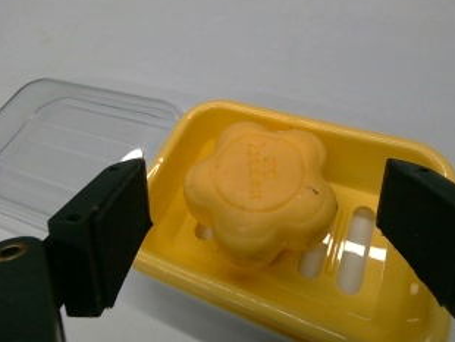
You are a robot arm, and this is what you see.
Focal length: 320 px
[request] With the camera at the origin and axes x right, y down, z forward, what are the coordinates of the flower-shaped orange soap in inches?
[reply] (0.4, 0.4, 4.9)
